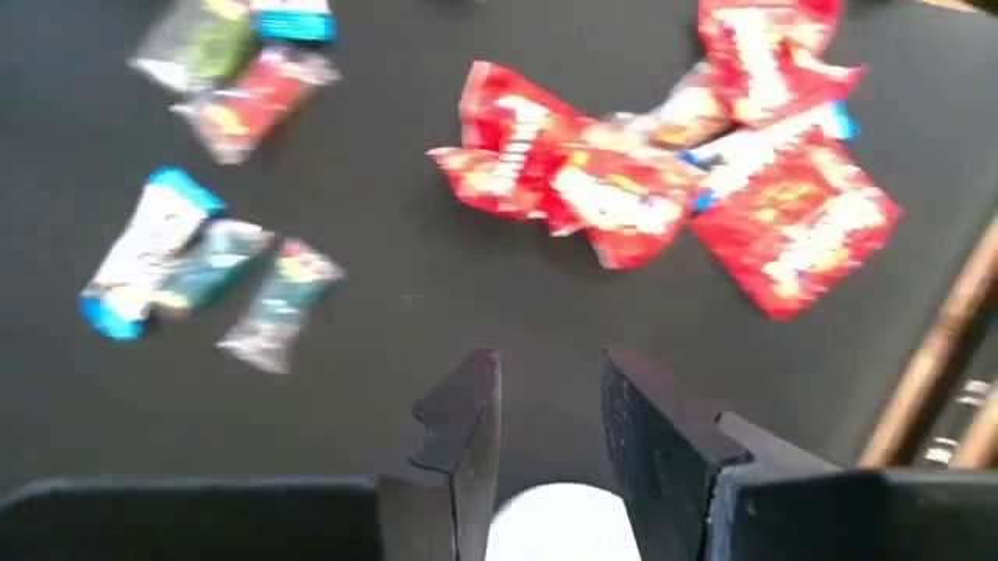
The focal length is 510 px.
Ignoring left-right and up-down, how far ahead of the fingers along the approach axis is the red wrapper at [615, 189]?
17.3 centimetres
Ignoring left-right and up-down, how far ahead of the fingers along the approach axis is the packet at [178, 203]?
17.8 centimetres
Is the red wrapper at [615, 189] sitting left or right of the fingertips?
right
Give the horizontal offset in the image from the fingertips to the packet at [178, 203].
left: 19.4 centimetres
